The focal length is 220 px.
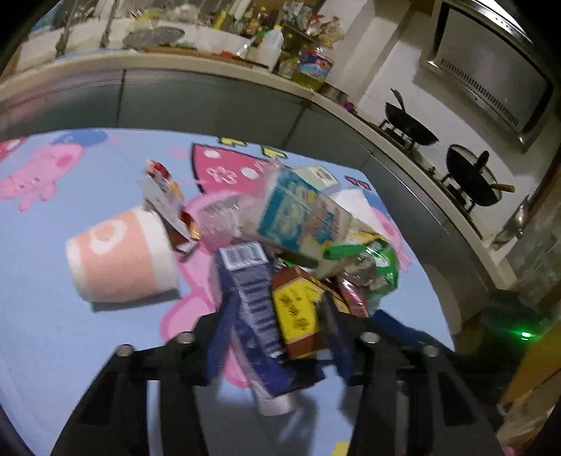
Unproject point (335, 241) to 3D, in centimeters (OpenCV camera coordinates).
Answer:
(5.6, 0.0, 20.6)

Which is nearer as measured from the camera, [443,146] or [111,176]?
[111,176]

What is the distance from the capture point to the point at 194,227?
0.665 feet

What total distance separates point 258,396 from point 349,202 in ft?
1.042

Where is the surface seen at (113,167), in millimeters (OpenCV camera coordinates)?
(-226, -101, 219)

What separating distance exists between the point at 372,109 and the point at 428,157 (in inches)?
18.03

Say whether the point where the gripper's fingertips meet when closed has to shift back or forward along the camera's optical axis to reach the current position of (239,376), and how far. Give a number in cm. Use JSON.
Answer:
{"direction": "forward", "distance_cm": 1.9}

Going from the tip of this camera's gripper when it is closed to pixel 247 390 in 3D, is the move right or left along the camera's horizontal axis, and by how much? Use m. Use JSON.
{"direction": "left", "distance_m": 0.025}

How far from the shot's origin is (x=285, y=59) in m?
0.902

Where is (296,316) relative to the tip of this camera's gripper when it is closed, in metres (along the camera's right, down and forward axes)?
(0.011, 0.009, -0.011)

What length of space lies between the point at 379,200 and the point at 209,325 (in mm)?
508

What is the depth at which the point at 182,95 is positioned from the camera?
49.2 cm

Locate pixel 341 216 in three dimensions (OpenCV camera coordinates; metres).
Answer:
(0.063, -0.024, 0.208)

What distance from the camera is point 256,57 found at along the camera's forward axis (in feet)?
2.333

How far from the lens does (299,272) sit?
13.4 cm

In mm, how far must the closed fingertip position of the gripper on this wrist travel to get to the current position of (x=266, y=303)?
19

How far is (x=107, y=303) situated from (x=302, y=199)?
0.630ft

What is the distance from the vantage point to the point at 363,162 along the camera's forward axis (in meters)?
0.739

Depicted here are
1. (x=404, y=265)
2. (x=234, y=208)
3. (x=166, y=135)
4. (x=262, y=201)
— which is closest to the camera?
(x=262, y=201)

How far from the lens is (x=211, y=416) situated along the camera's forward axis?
119mm

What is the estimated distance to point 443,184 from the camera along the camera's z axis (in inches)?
26.94

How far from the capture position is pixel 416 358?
0.062 m

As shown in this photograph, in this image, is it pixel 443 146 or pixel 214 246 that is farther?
pixel 443 146

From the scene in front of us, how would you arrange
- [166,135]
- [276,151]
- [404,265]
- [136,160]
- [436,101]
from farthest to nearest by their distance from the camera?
[436,101] > [276,151] > [404,265] > [166,135] > [136,160]

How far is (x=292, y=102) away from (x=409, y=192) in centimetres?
59.1

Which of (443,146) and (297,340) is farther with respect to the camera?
(443,146)

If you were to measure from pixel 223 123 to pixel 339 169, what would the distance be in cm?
46.8
